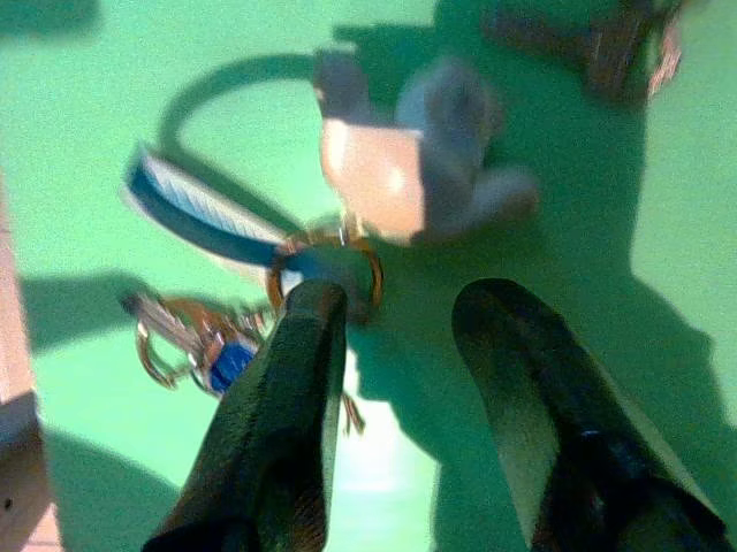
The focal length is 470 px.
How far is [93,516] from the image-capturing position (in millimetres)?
143

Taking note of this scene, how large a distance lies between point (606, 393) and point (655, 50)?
8.3cm

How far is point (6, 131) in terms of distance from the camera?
119mm

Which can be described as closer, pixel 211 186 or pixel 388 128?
pixel 388 128

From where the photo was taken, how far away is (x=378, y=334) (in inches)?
4.60

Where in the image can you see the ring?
(326, 267)

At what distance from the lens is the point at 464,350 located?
99 millimetres

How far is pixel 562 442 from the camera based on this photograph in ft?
0.198

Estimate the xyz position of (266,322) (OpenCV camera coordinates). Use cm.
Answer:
(-2.7, 1.3, 12.2)

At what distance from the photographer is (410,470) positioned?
12.5cm

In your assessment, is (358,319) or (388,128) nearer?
(388,128)

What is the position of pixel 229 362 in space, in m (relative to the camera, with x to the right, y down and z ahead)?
(-0.037, 0.024, 0.124)

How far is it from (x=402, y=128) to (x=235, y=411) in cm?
5.9

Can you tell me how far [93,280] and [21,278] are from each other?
2.2cm

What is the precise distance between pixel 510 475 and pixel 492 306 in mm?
29

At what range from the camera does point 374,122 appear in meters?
0.092

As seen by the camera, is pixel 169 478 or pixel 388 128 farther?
pixel 169 478

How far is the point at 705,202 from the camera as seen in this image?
0.362 ft
